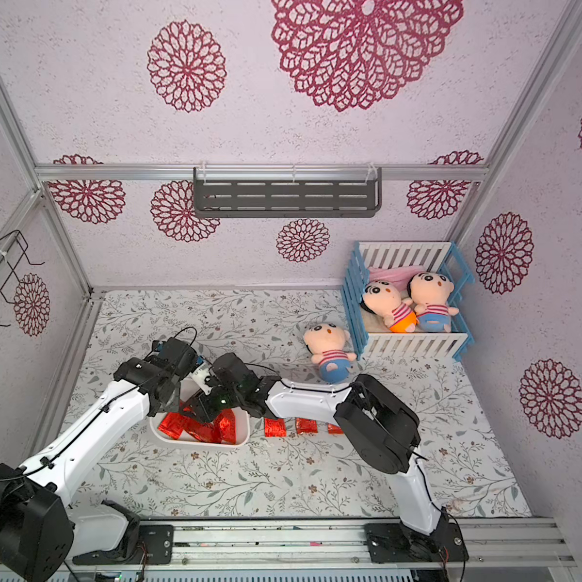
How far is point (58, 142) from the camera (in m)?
0.905
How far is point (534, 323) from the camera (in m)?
0.837
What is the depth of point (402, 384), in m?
1.005
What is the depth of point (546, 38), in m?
0.753
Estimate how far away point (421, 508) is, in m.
0.604
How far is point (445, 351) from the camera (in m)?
1.040
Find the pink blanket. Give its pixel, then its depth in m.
(401, 277), 1.122 m
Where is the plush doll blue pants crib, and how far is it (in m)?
(432, 291), 1.017 m
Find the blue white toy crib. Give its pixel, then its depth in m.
(401, 300), 1.047 m
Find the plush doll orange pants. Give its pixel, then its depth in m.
(383, 298), 1.028 m
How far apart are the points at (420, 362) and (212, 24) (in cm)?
97.8
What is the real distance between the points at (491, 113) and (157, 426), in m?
1.086
